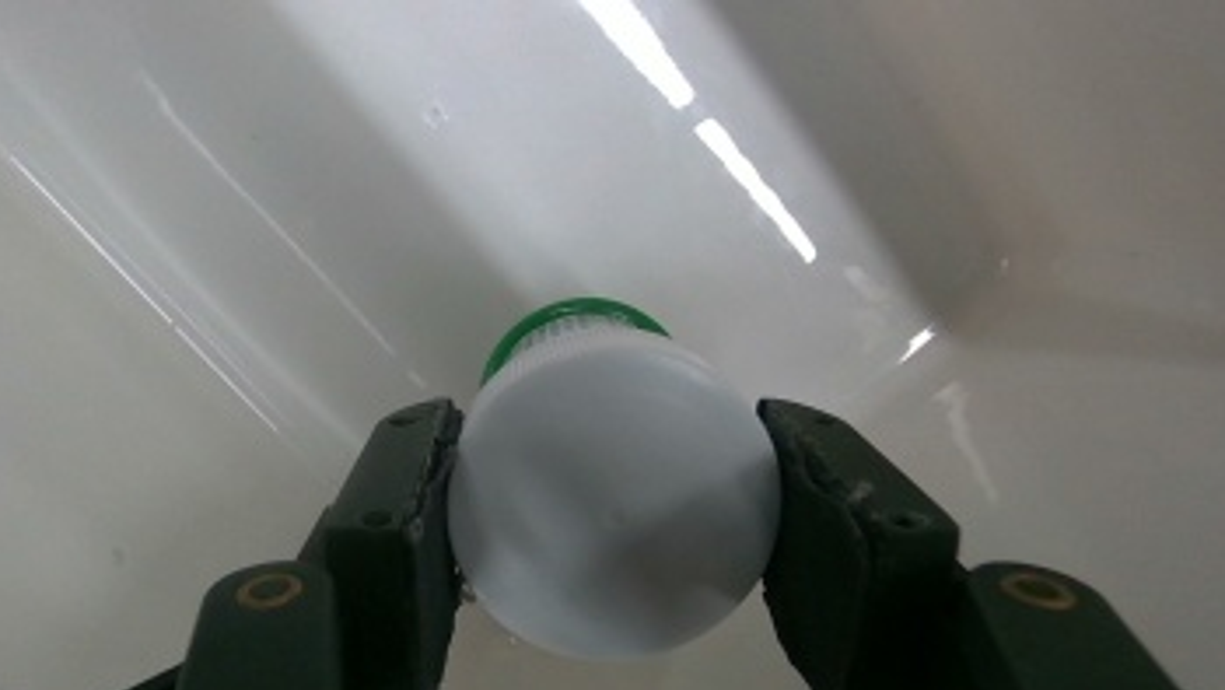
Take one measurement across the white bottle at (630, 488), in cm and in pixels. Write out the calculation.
True size ≈ 3.9 cm
Endpoints: (453, 473), (777, 501)
Size in pixels = √((777 − 453)² + (501 − 473)²) = 325 px
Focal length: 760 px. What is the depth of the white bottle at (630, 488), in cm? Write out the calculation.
Depth = focal length × true size ÷ size in pixels = 760 × 3.9 ÷ 325 = 9.1 cm
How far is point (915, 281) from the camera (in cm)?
16.4
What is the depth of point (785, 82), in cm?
15.3
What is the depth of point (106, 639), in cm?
11.9
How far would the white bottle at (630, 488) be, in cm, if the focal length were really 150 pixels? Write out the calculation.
Depth = focal length × true size ÷ size in pixels = 150 × 3.9 ÷ 325 = 1.8 cm
